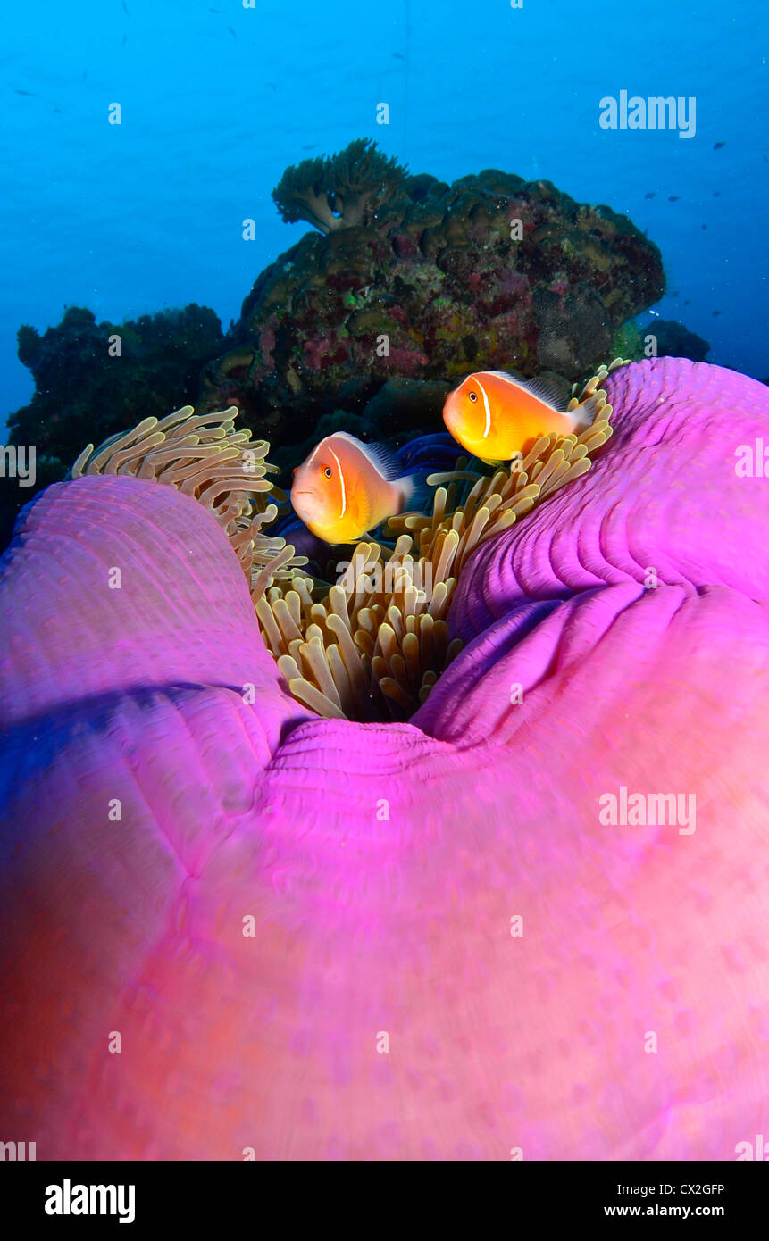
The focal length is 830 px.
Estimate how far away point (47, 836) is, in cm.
27.6
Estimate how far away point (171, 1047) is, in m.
0.25
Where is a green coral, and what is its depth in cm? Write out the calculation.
Position in the image: (339, 187)
Endpoints: (276, 205), (404, 168)
Span in the image = sqrt((404 - 276)^2 + (205 - 168)^2) = 133 px
Real span ≈ 18.5 cm
Distance = focal length * real span / span in the image = 830 * 18.5 / 133 = 115.5 cm
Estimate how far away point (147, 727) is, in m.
0.30
